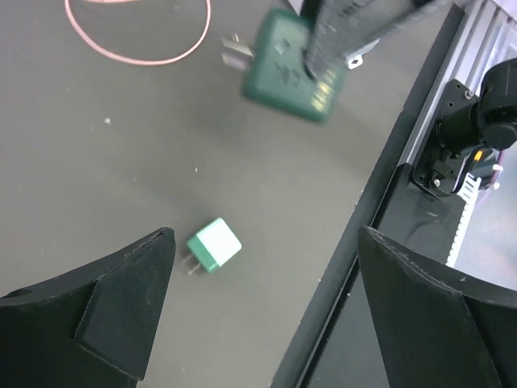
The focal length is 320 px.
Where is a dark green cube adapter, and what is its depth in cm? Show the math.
Location: (277, 80)
Opposite edges: (283, 110), (310, 26)
Size in pixels = sqrt((310 - 283)**2 + (110 - 26)**2) = 88 px
Physical size ~ 5.0 cm
Distance = focal length * physical size / size in pixels = 320 * 5.0 / 88 = 18.2 cm
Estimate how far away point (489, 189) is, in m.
0.49
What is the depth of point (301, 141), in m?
0.40
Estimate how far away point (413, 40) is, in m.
0.50
